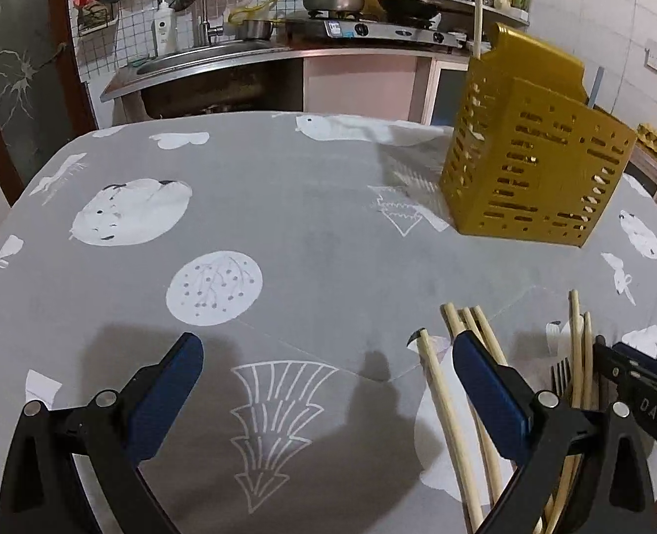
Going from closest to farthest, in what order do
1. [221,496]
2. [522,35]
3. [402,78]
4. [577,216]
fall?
[221,496] < [522,35] < [577,216] < [402,78]

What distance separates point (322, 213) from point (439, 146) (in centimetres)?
17.9

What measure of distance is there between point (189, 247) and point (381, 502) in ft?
0.63

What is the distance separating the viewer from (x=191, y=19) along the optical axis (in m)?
0.87

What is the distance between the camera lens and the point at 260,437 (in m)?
0.12

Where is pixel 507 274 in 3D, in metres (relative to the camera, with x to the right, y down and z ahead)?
(0.132, 0.007, 0.198)

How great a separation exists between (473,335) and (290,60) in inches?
39.52

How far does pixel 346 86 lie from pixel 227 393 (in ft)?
3.60

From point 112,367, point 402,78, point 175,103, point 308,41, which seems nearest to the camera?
point 112,367

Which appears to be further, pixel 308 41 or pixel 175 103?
pixel 308 41

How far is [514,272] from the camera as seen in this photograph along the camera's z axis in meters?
0.20

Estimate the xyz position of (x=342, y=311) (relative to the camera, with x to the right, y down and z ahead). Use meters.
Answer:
(0.008, 0.025, 0.174)

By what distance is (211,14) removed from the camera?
0.88m

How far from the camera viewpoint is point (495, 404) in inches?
2.94

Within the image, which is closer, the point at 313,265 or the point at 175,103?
the point at 313,265

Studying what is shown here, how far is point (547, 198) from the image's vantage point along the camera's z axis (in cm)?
19.3

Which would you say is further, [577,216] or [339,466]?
[577,216]

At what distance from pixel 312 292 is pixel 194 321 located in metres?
0.07

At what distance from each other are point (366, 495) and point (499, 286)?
0.16 metres

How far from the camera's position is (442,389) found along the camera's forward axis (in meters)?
0.14

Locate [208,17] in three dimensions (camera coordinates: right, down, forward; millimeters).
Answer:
(-503, -1030, 883)

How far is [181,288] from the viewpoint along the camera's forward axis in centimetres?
17.5

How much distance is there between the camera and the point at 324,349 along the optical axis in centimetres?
15.8
